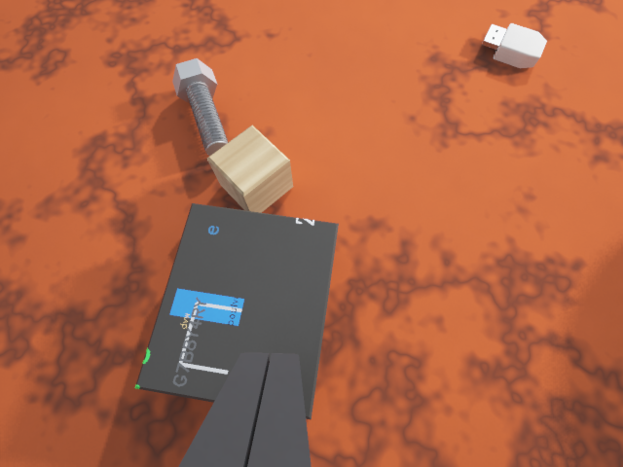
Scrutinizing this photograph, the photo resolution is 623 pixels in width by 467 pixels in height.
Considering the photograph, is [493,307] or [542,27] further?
[542,27]

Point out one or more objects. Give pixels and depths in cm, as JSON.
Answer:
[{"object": "bolt", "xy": [198, 91], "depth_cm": 17.9}, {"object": "plug", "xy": [515, 45], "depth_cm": 19.3}, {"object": "box", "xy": [239, 300], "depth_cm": 12.6}, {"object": "block", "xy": [252, 170], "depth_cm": 14.9}]

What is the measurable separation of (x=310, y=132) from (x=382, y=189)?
0.049m

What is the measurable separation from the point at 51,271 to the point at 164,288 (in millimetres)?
53

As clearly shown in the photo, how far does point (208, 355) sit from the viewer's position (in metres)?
0.120

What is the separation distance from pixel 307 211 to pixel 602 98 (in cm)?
17.1

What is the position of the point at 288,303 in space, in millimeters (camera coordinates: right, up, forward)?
(-8, -24, 126)

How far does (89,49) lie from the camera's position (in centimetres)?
21.0

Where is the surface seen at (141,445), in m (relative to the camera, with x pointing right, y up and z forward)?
(-0.065, -0.080, 0.136)

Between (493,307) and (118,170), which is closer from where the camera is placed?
(493,307)

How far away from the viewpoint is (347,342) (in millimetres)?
148

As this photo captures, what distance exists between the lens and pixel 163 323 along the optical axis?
0.406ft

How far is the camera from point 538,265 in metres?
0.159

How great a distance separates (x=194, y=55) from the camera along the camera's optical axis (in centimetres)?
20.7

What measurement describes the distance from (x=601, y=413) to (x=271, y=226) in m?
0.146

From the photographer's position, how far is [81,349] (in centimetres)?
14.9

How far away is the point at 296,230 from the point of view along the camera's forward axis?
0.445 feet

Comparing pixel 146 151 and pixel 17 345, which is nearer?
pixel 17 345
